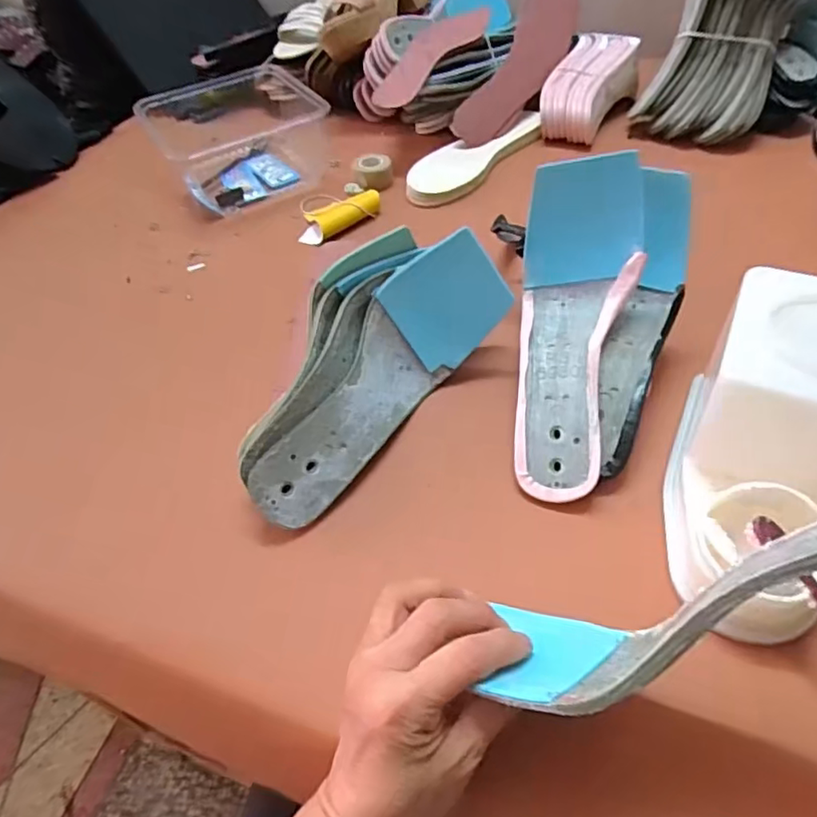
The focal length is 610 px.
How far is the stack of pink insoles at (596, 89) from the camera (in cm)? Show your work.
Opposite edges: (589, 33), (589, 145)
True span: about 14.0 cm
Span in the image = 145 - 33 = 112 px
Depth = focal length * true span / span in the image = 610 * 14.0 / 112 = 76.2 cm
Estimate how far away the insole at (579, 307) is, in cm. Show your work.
Opposite edges: (590, 157), (573, 501)
True span: about 24.4 cm
Span in the image = sqrt((590 - 573)^2 + (501 - 157)^2) = 344 px
Depth = focal length * true span / span in the image = 610 * 24.4 / 344 = 43.3 cm
